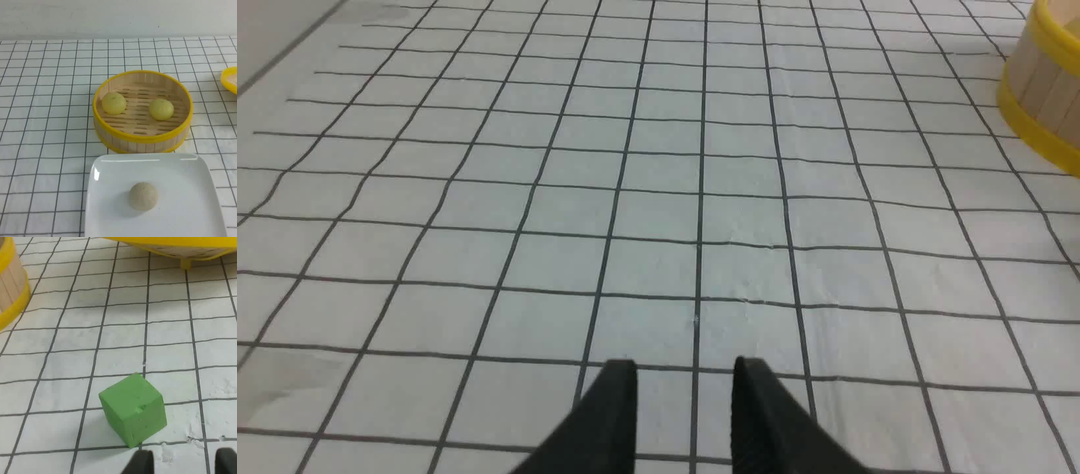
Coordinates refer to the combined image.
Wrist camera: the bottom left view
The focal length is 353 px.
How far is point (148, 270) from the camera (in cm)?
43.2
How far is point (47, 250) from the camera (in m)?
0.501
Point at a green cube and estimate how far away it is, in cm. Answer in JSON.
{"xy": [134, 408], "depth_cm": 22.8}
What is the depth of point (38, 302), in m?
0.400
